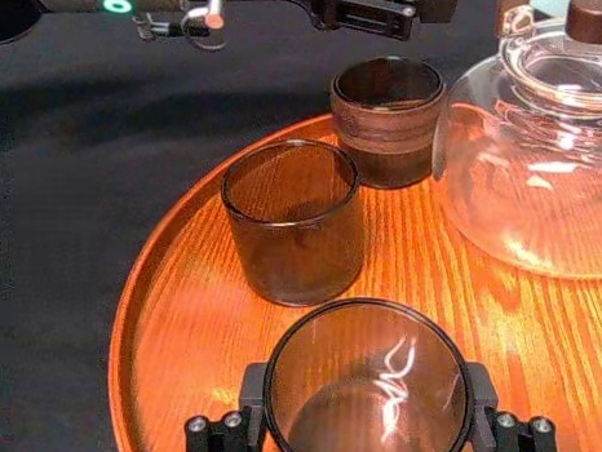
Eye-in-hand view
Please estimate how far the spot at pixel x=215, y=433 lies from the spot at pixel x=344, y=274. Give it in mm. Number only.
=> 121
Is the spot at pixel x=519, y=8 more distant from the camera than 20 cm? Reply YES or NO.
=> YES
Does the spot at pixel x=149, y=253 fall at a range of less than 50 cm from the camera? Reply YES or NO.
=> YES
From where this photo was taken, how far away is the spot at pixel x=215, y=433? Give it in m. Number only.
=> 0.154
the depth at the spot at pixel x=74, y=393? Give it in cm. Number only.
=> 24.6
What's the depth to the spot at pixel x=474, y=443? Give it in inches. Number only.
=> 6.1
